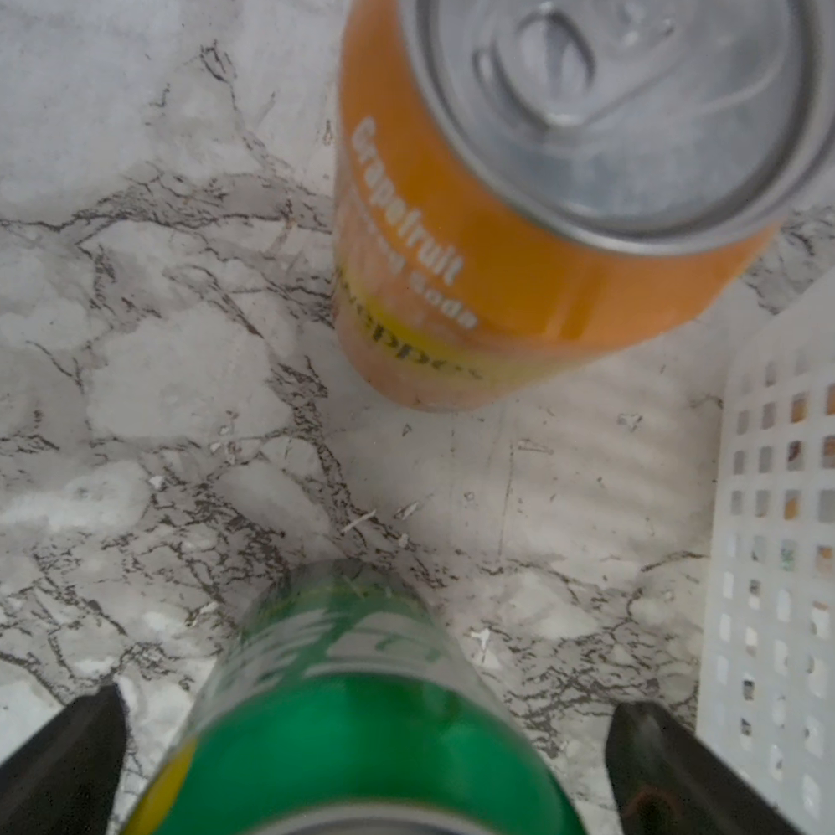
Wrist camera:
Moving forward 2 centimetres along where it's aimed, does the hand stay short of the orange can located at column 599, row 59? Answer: No.
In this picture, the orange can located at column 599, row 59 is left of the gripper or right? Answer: Right.
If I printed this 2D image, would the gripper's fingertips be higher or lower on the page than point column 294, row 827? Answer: Higher.
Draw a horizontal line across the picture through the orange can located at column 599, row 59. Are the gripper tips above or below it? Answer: Below.
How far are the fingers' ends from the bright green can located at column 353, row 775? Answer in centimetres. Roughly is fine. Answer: Approximately 4 centimetres.
